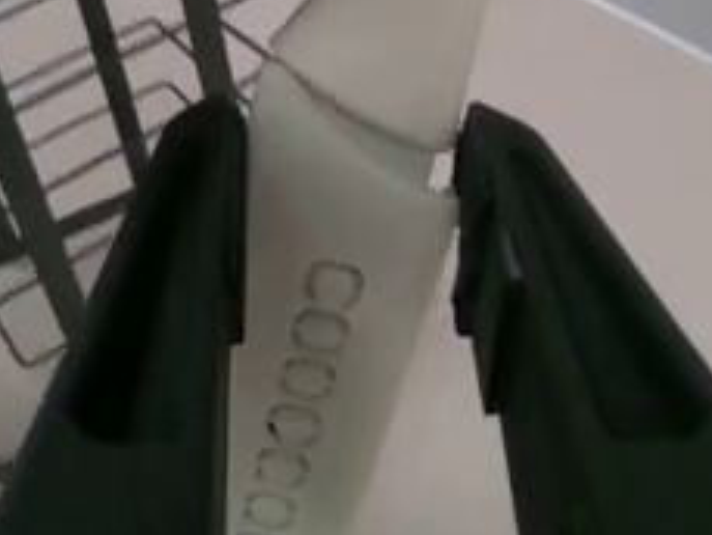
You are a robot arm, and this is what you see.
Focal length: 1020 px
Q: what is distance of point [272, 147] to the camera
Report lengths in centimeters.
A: 11.2 cm
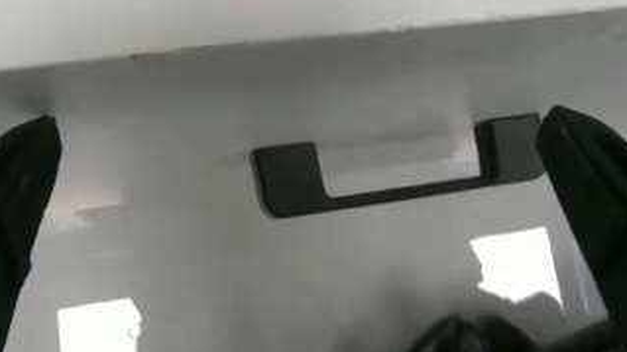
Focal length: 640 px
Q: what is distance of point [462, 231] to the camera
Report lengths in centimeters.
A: 61.0 cm
